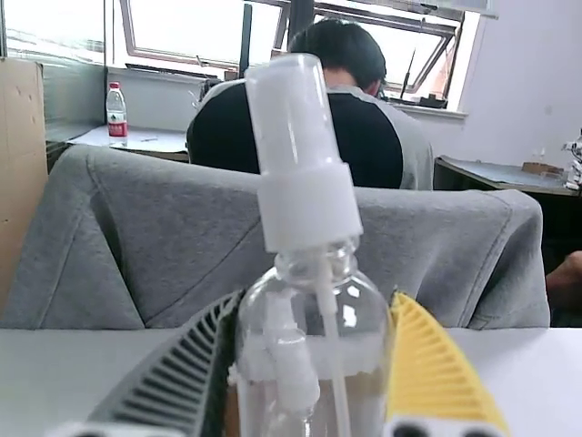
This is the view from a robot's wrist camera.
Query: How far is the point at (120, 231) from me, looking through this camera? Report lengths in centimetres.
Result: About 41.9 cm.
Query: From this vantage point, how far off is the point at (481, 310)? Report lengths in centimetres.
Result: About 52.2 cm.
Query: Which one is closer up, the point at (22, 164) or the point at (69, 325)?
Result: The point at (69, 325).
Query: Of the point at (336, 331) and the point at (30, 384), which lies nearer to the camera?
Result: The point at (336, 331).
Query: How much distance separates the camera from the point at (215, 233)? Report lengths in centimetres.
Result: About 42.8 cm.
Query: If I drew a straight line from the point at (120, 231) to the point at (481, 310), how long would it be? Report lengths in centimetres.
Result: About 43.9 cm.
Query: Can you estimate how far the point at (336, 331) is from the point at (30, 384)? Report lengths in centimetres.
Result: About 36.4 cm.
